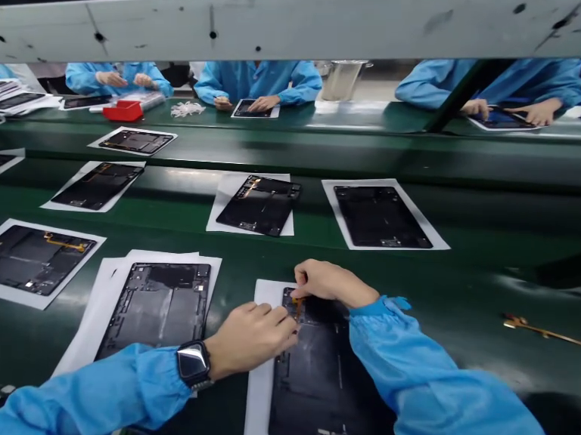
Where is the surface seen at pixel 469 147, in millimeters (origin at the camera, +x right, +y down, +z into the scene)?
(583, -318, 970)

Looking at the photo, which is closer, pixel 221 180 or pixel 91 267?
pixel 91 267

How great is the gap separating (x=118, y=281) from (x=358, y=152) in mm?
919

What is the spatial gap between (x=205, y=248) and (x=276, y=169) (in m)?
0.376

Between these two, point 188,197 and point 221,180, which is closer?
point 188,197

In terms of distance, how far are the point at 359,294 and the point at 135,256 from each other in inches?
16.05

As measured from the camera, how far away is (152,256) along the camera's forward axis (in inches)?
16.83

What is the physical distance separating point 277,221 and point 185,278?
0.850 feet

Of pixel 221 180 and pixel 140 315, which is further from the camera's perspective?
pixel 221 180

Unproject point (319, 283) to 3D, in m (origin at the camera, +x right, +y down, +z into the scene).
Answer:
(0.037, 0.125, 0.364)

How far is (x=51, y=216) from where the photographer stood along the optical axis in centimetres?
45.4

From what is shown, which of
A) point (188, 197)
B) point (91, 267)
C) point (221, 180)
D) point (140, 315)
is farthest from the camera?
point (221, 180)

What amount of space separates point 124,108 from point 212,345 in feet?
3.429

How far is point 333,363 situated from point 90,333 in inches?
14.87

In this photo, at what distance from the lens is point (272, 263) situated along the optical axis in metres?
0.466

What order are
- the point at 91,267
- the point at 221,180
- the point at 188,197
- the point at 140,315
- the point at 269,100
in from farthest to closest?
the point at 269,100
the point at 221,180
the point at 188,197
the point at 91,267
the point at 140,315

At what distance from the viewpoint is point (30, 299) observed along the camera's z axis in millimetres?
330

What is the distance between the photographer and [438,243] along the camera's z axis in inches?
22.75

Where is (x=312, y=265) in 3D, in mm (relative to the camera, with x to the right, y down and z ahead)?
(30, 102, 403)

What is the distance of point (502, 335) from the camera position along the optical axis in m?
0.465

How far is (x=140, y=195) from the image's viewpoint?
0.549 meters

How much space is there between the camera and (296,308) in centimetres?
40.8

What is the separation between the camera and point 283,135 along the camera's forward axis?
0.942 meters
